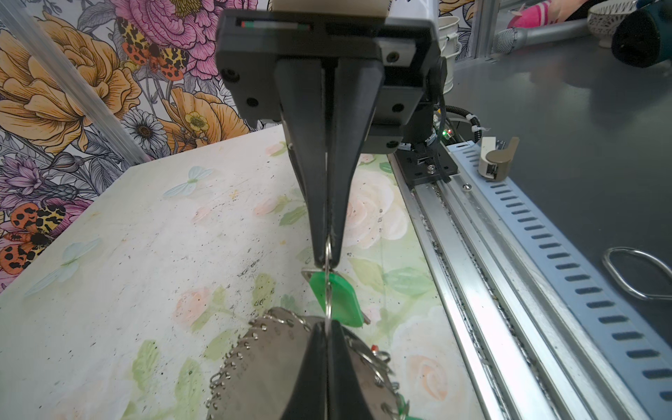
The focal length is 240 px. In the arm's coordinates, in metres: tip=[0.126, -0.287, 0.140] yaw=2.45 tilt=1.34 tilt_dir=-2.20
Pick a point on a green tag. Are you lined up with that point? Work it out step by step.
Green tag: pixel (341, 286)
Where the gripper would land, going straight down: (375, 413)
Offset right in the picture ≈ 0.009 m (measured in the arm's xy plane; from this camera angle, the point appears left of the landing spot)
Offset up in the picture ≈ 0.017 m
Picture right, in the arm's axes = (cos(yaw), sin(yaw)) = (cos(2.45), sin(2.45)) = (-0.770, 0.638)
Picture up, in the arm's axes = (-sin(yaw), cos(yaw)) = (-0.638, -0.770)
Move = offset right * picture right + offset up * picture up = 0.009 * (-0.770, 0.638) + 0.017 * (-0.638, -0.770) = (-0.018, -0.007) m
Goal = tip + move = (0.126, -0.287) + (-0.018, -0.007) = (0.108, -0.294) m
Distance to move = sqrt((-0.018)^2 + (-0.007)^2) = 0.019 m
Lined up (within 0.02 m)? 0.019 < 0.02, so yes
